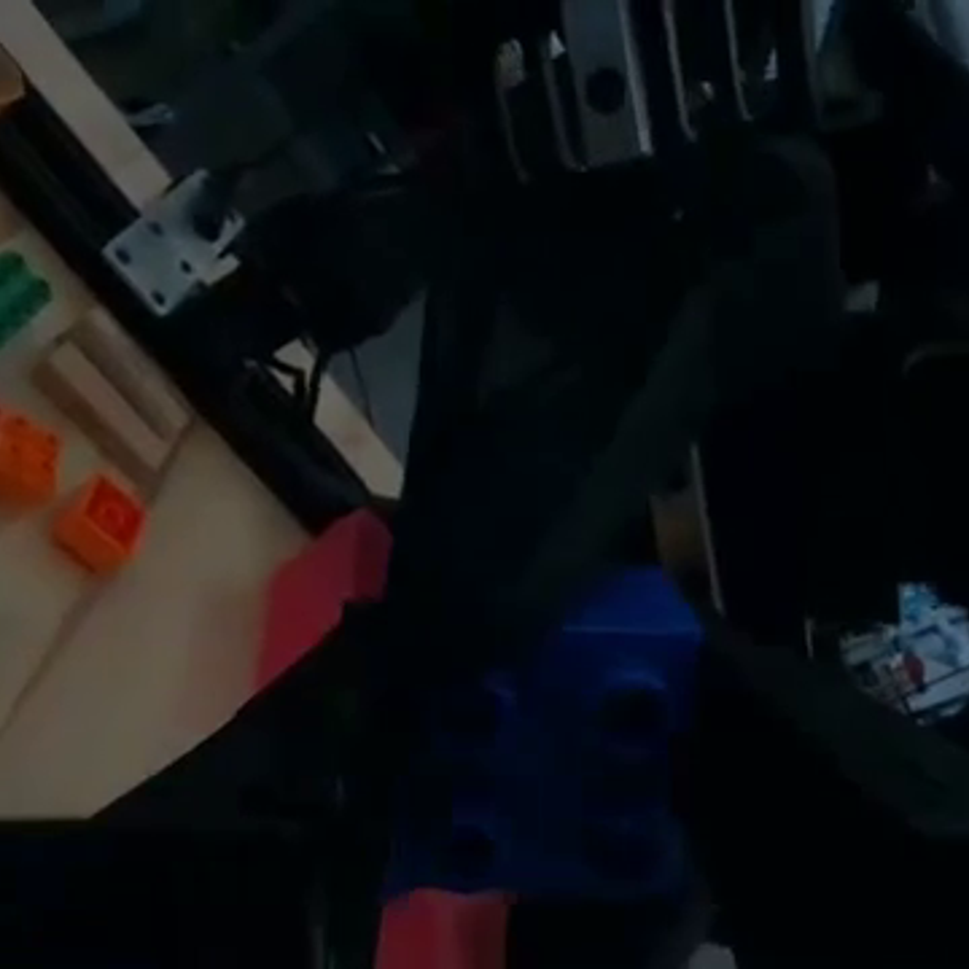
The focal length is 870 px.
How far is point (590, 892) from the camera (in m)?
0.09
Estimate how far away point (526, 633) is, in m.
0.09
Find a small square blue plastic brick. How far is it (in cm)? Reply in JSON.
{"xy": [539, 781], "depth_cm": 9.1}
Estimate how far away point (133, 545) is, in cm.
40.9
